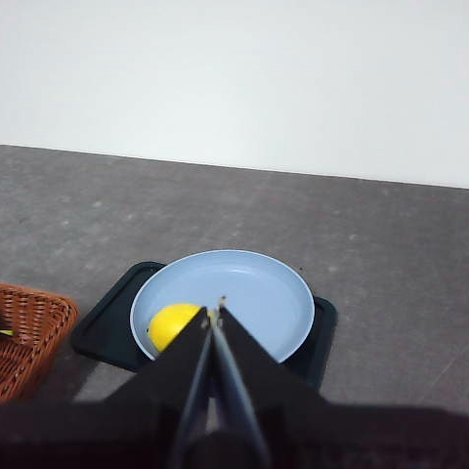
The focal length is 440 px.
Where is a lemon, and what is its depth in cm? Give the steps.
Pixel: (173, 317)
Edges: (152, 340), (185, 303)
Size in pixels = sqrt((185 - 152)^2 + (340 - 303)^2) = 50 px
Real size ≈ 4.8 cm
Distance = focal length * real size / size in pixels = 440 * 4.8 / 50 = 42.2 cm
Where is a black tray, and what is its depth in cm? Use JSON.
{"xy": [102, 337], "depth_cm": 48.1}
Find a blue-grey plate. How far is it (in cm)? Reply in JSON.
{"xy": [269, 297], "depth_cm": 50.7}
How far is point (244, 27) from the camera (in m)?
0.713
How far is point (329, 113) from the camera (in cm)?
73.7
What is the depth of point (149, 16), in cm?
75.5
